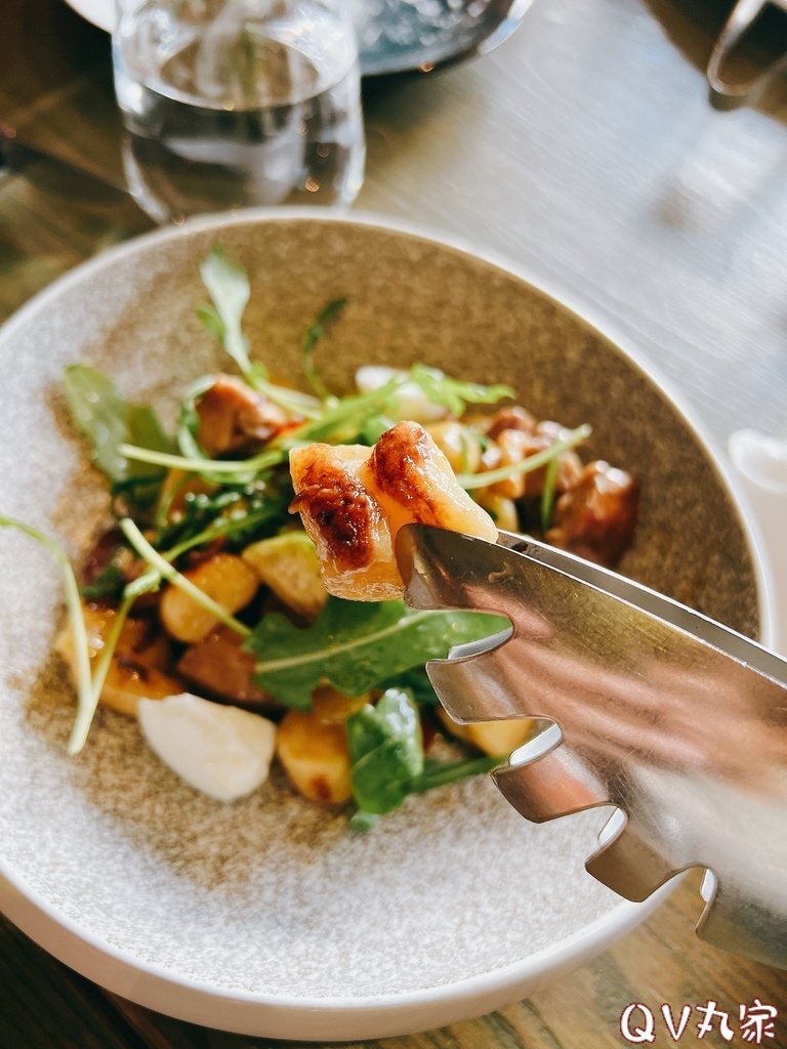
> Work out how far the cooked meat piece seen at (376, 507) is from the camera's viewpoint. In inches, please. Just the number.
13.3
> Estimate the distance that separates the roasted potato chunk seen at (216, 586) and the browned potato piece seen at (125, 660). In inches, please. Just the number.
1.4
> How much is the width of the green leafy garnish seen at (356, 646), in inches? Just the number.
1.0
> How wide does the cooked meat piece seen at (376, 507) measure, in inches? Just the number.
1.4
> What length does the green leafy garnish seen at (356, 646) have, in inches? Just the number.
2.8
